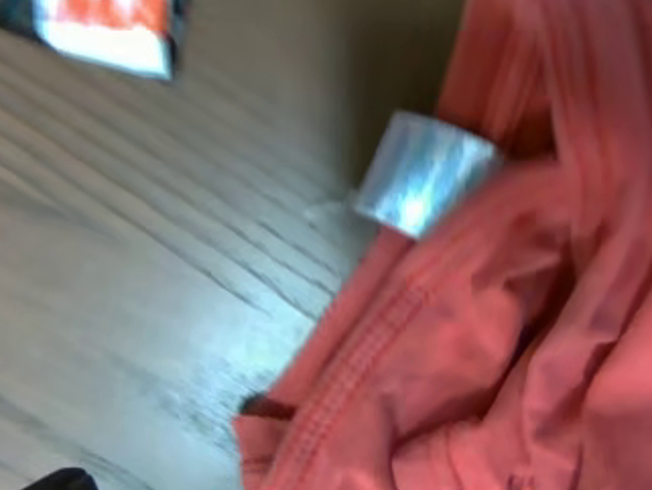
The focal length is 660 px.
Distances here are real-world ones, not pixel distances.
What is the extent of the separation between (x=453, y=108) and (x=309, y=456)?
10.4 cm

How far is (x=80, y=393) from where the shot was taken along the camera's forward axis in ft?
0.709

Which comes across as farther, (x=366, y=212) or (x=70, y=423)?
(x=70, y=423)

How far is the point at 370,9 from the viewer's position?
184mm

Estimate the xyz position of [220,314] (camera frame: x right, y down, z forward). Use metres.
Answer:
(-0.031, 0.021, 0.205)

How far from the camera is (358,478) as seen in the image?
0.182 m

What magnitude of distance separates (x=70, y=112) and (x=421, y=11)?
10.4 cm

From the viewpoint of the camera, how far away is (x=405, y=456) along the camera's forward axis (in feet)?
0.598

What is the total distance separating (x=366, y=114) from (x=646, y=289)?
0.301ft

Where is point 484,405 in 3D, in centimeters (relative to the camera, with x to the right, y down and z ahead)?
(4.6, 4.6, 18.4)

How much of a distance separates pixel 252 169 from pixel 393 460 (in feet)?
0.303

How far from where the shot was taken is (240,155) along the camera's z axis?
0.196 metres

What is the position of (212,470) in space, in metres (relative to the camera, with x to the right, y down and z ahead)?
(-0.036, 0.072, 0.215)

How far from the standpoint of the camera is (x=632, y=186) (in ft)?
0.550

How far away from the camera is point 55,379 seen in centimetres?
21.6

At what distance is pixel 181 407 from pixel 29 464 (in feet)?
0.180

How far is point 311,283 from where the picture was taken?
0.655 feet

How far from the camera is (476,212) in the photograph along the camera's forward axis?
18.0 centimetres

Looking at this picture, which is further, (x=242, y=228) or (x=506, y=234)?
(x=242, y=228)

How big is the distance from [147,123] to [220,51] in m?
0.029
